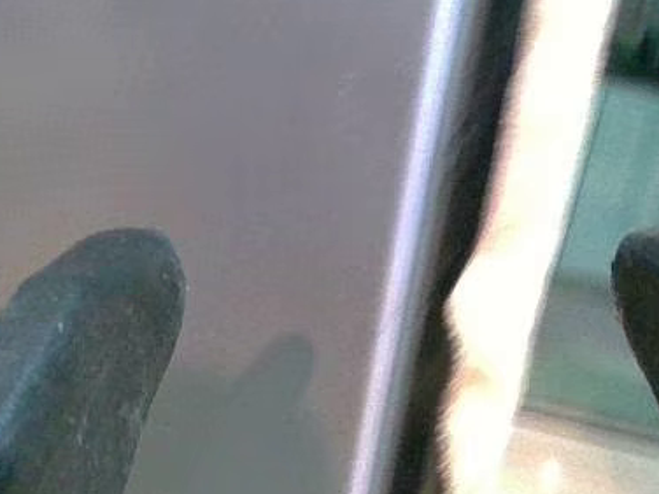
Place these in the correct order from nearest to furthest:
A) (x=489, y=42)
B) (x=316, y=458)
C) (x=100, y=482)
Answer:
(x=100, y=482), (x=489, y=42), (x=316, y=458)

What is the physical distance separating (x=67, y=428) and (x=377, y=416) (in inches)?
5.84

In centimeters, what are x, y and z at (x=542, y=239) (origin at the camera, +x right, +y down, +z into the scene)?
(5.8, -0.2, 19.6)

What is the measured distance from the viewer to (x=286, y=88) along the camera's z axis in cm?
17.5

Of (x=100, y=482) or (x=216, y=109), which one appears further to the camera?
(x=216, y=109)

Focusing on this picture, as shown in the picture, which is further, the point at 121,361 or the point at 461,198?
the point at 461,198

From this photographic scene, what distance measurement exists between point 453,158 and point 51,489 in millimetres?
130

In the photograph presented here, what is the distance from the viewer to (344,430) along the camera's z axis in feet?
0.693

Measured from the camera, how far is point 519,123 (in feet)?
0.563

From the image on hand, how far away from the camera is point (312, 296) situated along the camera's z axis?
19.7 centimetres

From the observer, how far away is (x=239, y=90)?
0.177 meters

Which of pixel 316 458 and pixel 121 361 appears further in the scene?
pixel 316 458

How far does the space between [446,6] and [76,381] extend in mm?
125

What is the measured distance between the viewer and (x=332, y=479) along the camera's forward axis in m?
0.220

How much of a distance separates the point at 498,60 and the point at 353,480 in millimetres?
129

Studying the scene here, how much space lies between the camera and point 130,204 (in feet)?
0.649

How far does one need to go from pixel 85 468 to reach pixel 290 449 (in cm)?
15.4

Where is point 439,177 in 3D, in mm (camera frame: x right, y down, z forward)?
(27, -17, 177)

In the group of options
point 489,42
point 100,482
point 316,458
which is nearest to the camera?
point 100,482

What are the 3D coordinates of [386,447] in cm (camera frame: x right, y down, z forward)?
(1.6, 5.7, 20.9)

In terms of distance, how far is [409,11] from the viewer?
161 mm

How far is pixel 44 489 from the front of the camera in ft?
0.210
